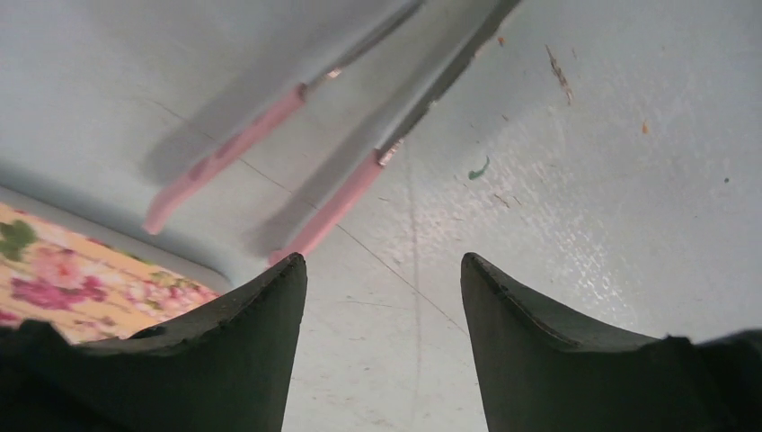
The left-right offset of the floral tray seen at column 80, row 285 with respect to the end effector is 0.182 meters to the left.
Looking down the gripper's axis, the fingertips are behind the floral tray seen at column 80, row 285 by 0.033 meters.
